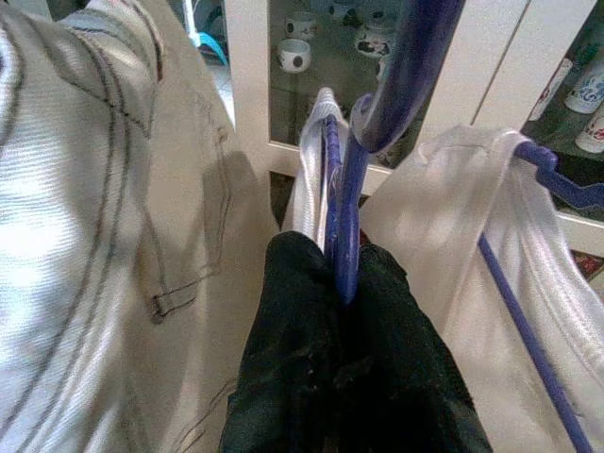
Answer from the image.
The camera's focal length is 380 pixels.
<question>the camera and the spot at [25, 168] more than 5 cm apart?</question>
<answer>Yes.</answer>
